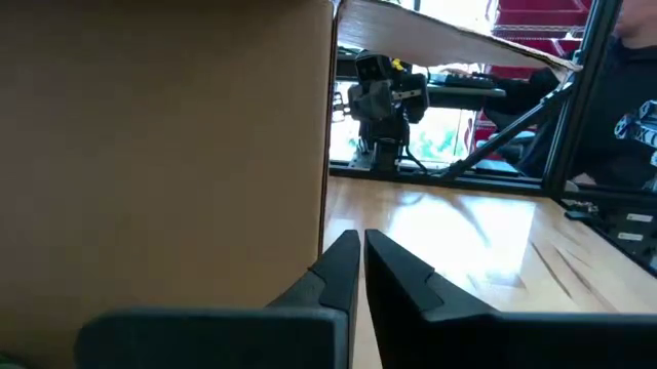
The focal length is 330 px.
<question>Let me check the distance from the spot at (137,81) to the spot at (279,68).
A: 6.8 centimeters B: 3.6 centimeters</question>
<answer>A</answer>
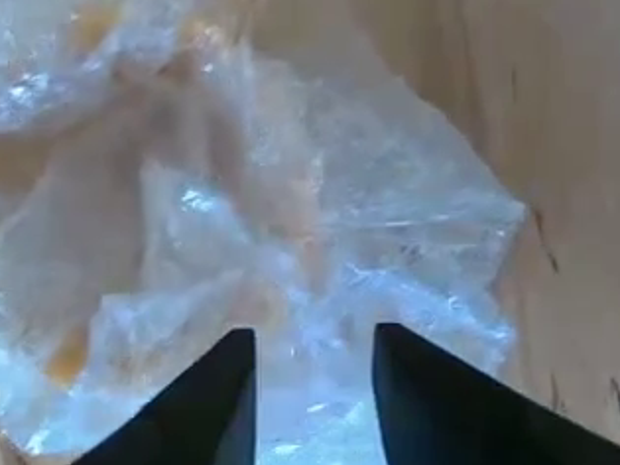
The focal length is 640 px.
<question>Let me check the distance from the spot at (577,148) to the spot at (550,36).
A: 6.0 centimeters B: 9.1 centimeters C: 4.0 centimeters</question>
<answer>C</answer>
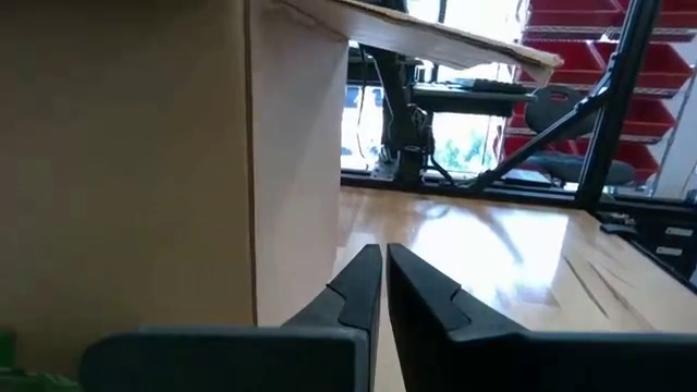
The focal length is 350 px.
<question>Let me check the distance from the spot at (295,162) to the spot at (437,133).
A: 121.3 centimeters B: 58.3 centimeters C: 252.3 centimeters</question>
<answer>B</answer>
